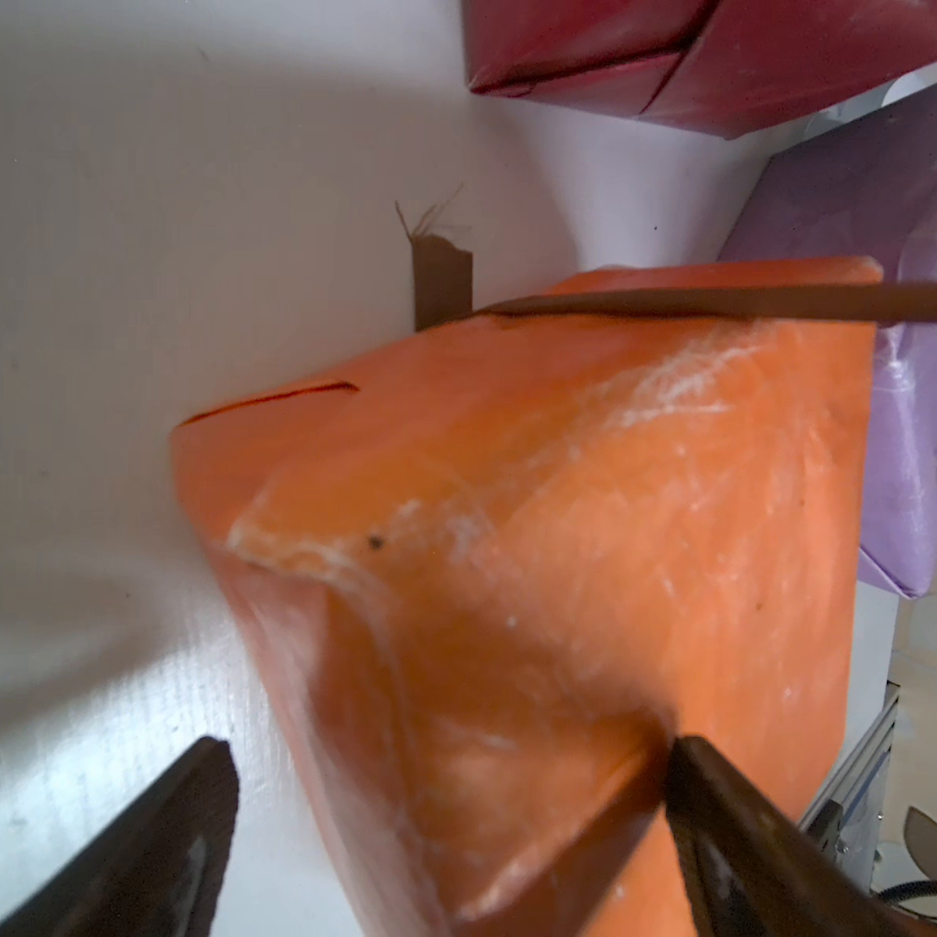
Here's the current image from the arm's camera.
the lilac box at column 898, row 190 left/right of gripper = right
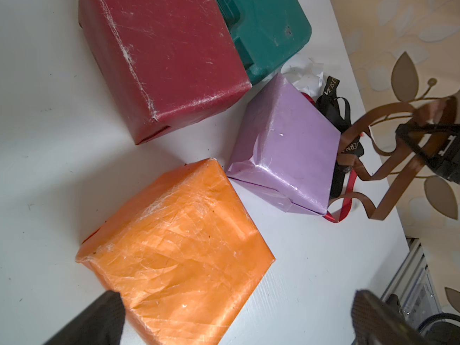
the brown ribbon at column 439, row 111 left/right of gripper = right
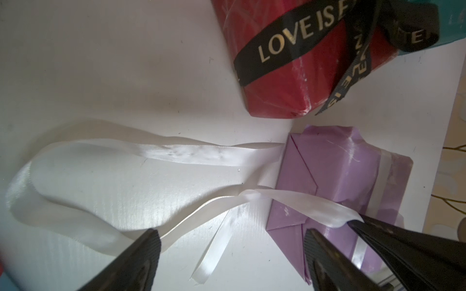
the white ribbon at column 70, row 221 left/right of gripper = left
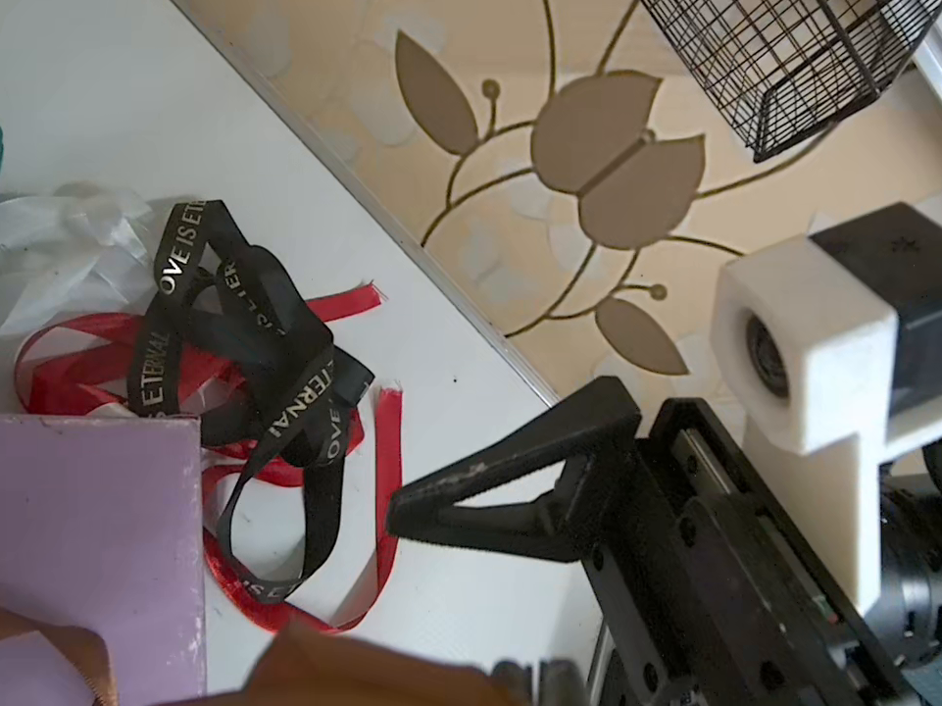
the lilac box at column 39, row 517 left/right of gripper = left
